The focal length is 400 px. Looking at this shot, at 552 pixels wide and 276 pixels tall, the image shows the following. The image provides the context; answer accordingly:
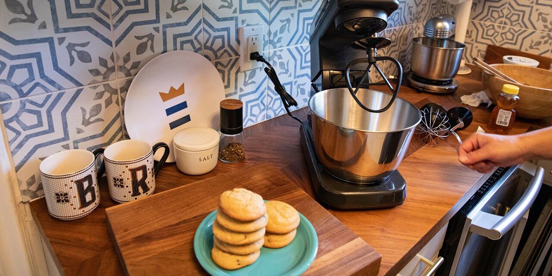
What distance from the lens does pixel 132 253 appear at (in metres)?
0.65

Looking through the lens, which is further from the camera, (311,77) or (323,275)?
(311,77)

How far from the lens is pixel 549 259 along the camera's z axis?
5.32 feet

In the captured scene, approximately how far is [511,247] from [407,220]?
29.4 inches

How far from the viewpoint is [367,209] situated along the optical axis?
2.86 feet

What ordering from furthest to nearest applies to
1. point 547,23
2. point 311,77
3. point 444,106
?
point 547,23
point 444,106
point 311,77

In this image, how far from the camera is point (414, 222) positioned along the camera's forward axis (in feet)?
2.77

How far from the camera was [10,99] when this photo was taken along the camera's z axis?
75 centimetres

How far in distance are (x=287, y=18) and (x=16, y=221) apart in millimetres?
834

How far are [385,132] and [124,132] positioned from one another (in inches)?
23.1

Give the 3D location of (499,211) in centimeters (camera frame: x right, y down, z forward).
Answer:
(68, 22, 122)

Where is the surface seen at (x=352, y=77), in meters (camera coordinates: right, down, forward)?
(0.21, -0.16, 1.08)

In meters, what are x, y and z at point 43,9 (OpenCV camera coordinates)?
(-0.42, -0.23, 0.73)

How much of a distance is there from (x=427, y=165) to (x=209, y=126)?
23.1 inches

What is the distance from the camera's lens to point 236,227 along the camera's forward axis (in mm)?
601

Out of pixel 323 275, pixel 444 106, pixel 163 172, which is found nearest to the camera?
pixel 323 275

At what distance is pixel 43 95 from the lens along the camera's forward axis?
0.78 m

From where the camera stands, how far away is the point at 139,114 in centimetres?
93

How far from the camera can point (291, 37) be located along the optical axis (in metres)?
1.20

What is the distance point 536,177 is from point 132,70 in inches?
45.7

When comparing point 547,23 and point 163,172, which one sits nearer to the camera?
point 163,172

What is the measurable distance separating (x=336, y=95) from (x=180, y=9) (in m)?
0.42
